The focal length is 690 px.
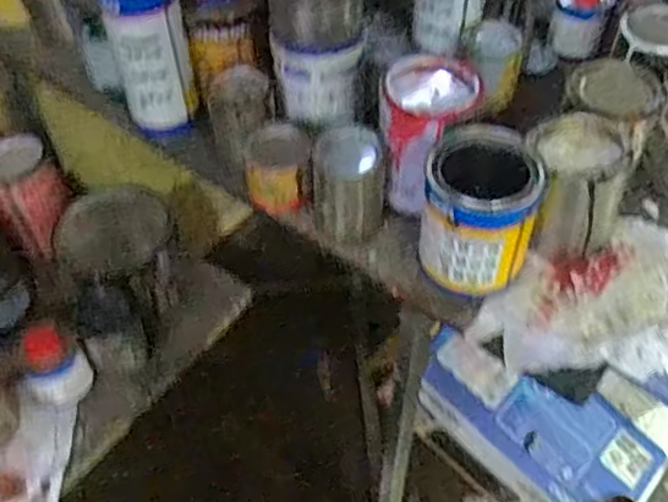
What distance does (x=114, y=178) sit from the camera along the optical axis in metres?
1.384

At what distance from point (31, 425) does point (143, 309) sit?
18.3cm

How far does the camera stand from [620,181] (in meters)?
0.651

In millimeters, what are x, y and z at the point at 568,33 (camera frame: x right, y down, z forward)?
(303, -281, 897)

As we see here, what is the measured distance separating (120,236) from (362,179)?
35.9 centimetres

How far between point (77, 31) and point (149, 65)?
0.124 meters

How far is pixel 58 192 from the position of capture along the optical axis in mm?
961

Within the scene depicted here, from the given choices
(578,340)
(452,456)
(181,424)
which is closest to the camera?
(578,340)

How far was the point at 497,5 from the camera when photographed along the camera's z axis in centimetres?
85.5

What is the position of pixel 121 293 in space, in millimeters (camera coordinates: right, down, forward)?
(-261, 52, 851)

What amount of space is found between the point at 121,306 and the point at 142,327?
38 mm

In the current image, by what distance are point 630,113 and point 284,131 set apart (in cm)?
35.6

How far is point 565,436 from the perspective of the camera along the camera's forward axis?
1.147 meters

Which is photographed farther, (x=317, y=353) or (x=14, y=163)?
(x=317, y=353)

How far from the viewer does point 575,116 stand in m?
0.682

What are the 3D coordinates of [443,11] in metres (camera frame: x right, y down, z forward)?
(0.126, -0.276, 0.799)

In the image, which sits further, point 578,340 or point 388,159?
point 388,159

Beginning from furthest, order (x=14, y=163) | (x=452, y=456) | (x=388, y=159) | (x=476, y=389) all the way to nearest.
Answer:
(x=452, y=456)
(x=476, y=389)
(x=14, y=163)
(x=388, y=159)

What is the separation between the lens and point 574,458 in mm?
1145

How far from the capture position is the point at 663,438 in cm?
118.3

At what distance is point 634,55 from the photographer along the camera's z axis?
77.8cm

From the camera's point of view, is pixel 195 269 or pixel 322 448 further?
pixel 322 448

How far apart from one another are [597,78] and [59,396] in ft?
2.279
